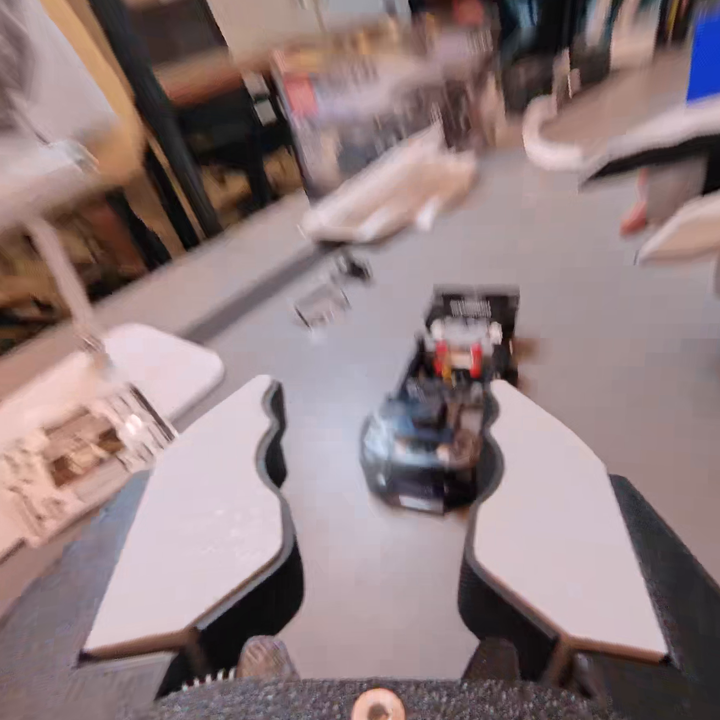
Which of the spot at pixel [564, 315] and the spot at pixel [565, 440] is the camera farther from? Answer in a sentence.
The spot at pixel [564, 315] is farther.
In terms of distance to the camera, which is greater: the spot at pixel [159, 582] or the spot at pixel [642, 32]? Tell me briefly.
Looks like the spot at pixel [642, 32].
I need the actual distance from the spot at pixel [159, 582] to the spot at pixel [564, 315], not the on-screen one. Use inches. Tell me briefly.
Straight line: 13.2 in.
